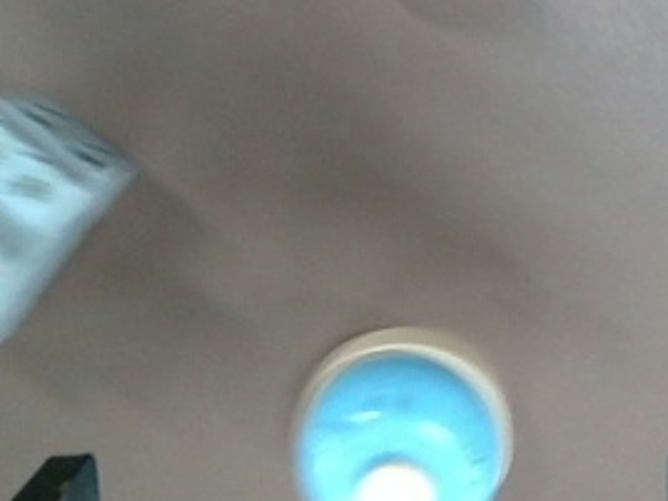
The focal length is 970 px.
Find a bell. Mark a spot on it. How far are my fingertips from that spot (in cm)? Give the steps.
Where the fingertips would meet: pixel (383, 467), depth ≈ 16.4 cm
Bell: pixel (405, 444), depth ≈ 26.6 cm
Forward = object depth − fingertip depth = 26.6 − 16.4 = 10.2 cm
Right of the fingertips ≈ -0.1 cm
Down from the fingertips ≈ 3.1 cm
Distance = √(forward² + right² + down²) = √(10.2² + (-0.1)² + 3.1²) = 10.7 cm
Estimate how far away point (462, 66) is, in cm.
28.7
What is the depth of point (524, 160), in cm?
29.1
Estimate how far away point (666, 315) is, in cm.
29.6
